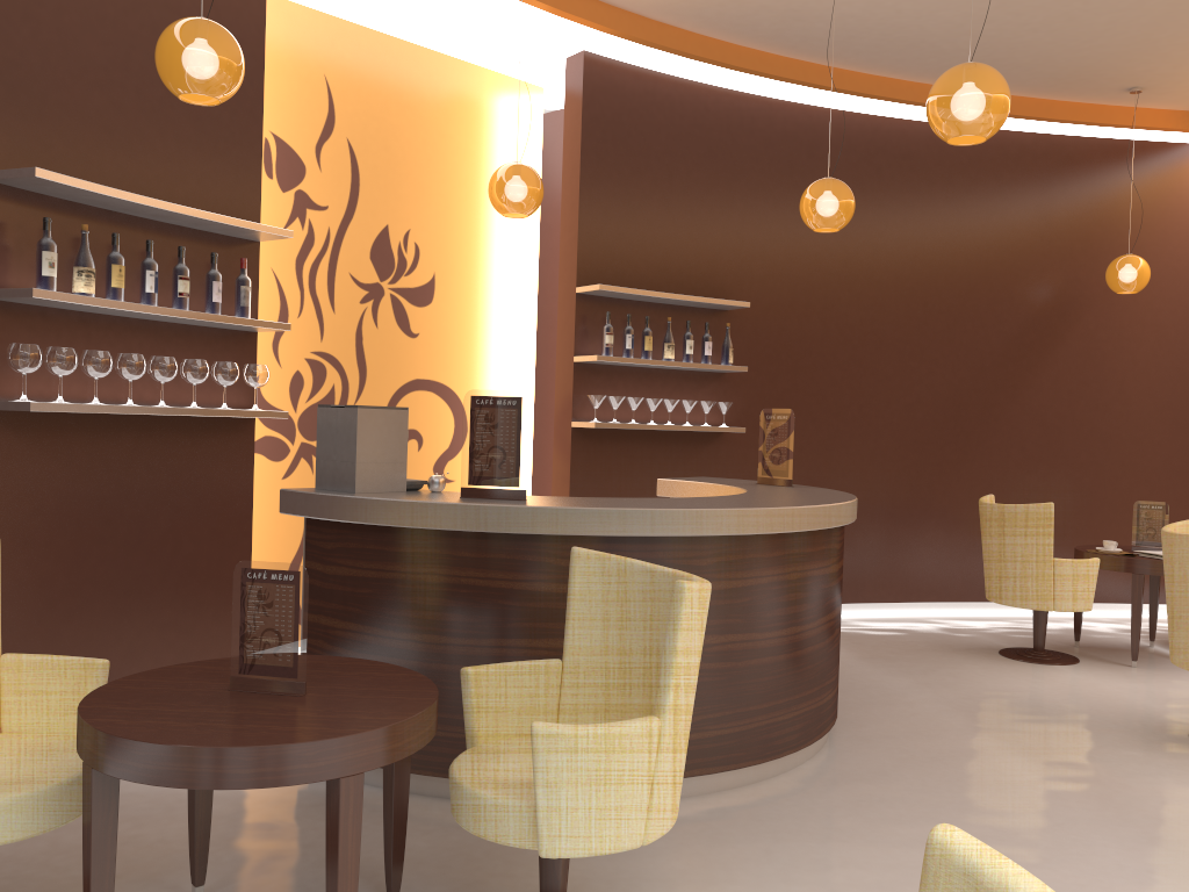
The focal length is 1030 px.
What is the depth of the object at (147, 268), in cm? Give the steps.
Edge pixels: (150, 239), (148, 305)
Physical size ≈ 28.3 cm
Size in the image = √((150 - 148)² + (305 - 239)²) = 66 px
Distance from the camera = focal length · physical size / size in the image = 1030 · 28.3 / 66 = 441.7 cm
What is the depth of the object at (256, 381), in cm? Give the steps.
Edge pixels: (256, 363), (256, 410)
Physical size ≈ 22.5 cm
Size in the image = 410 - 363 = 47 px
Distance from the camera = focal length · physical size / size in the image = 1030 · 22.5 / 47 = 493.1 cm
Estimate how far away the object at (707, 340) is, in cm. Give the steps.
Edge pixels: (708, 322), (706, 364)
Physical size ≈ 29.3 cm
Size in the image = √((708 - 706)² + (364 - 322)²) = 42 px
Distance from the camera = focal length · physical size / size in the image = 1030 · 29.3 / 42 = 718.5 cm
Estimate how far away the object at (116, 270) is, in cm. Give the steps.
Edge pixels: (116, 232), (115, 300)
Physical size ≈ 28.4 cm
Size in the image = √((116 - 115)² + (300 - 232)²) = 68 px
Distance from the camera = focal length · physical size / size in the image = 1030 · 28.4 / 68 = 430.2 cm
